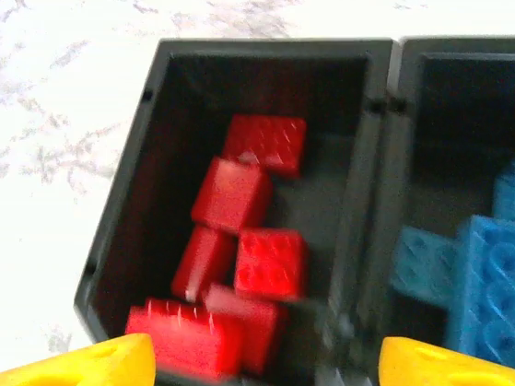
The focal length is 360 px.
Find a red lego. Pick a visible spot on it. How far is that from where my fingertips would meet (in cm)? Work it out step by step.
Where the fingertips would meet: pixel (267, 354), depth ≈ 9.3 cm
Red lego: pixel (233, 200), depth ≈ 20.2 cm
Ahead = object depth − fingertip depth = 20.2 − 9.3 = 10.9 cm
Right of the fingertips ≈ -1.8 cm
Down from the fingertips ≈ -4.4 cm
Straight-line distance = √(ahead² + right² + down²) = √(10.9² + (-1.8)² + (-4.4)²) = 11.9 cm
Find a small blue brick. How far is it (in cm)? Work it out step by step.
Location: (424, 255)
Edge pixels: (416, 299), (434, 234)
Size in the image = √((434 − 416)² + (299 − 234)²) = 67 px
Physical size ≈ 3.3 cm
Depth = focal length × physical size ÷ size in the image = 360 × 3.3 ÷ 67 = 17.7 cm
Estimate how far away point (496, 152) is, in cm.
20.1
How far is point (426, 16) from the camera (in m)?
0.243
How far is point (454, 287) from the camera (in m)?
0.159
